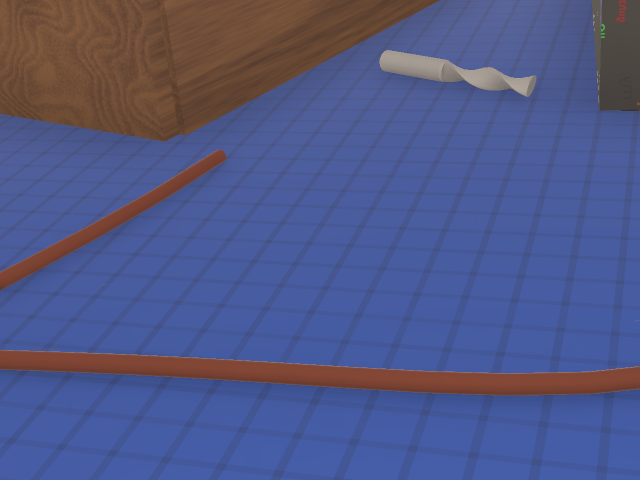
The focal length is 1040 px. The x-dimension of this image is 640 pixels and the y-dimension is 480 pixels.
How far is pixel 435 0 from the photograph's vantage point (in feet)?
1.86

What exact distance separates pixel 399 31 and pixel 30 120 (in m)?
0.19

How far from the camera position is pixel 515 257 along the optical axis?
0.974 feet

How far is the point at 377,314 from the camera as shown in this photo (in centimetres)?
27.6

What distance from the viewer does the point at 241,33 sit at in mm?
433

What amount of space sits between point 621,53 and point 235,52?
15.5cm

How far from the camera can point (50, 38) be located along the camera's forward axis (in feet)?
1.39

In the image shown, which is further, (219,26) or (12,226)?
(219,26)

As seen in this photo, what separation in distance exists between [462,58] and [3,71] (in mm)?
203

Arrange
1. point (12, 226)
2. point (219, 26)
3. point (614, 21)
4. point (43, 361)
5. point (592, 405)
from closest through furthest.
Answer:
point (592, 405), point (43, 361), point (12, 226), point (614, 21), point (219, 26)

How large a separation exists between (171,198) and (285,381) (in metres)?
0.13

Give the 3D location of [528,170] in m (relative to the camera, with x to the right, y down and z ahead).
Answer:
(0.070, -0.023, 0.351)

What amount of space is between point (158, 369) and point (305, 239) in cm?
8.0

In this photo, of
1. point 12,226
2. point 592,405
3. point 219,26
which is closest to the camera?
point 592,405

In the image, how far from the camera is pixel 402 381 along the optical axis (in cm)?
24.0

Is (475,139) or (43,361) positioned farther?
(475,139)

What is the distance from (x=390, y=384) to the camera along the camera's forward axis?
9.49 inches

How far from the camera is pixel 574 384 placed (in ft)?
0.76

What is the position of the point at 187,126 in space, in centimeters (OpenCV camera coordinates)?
(-5.3, -4.5, 41.5)

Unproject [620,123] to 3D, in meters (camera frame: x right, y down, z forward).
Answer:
(0.110, -0.043, 0.382)

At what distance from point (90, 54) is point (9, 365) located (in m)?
0.18

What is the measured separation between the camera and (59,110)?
0.44m

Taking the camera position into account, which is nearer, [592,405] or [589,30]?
[592,405]
